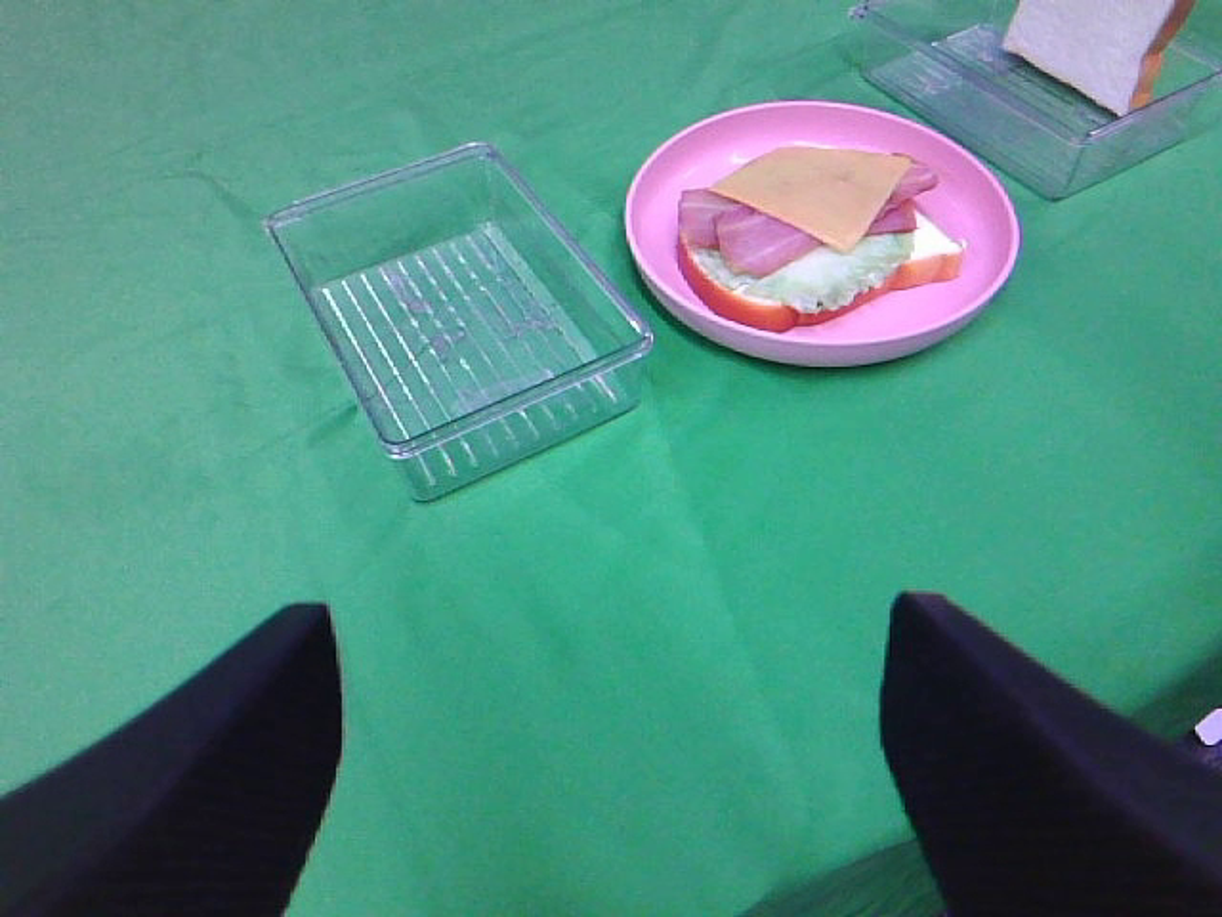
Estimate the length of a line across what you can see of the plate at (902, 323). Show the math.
Actual size ≈ 20.8 cm
Edge pixels: (627, 234), (1020, 234)
Size in pixels = 1020 - 627 = 393 px
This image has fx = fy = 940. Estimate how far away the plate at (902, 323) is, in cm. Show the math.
Depth = focal length × actual size / size in pixels = 940 × 20.8 / 393 = 49.8 cm
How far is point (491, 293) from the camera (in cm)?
52.8
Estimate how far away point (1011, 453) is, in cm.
44.6
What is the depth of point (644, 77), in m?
0.672
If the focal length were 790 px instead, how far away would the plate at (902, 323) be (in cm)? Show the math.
Depth = focal length × actual size / size in pixels = 790 × 20.8 / 393 = 41.8 cm
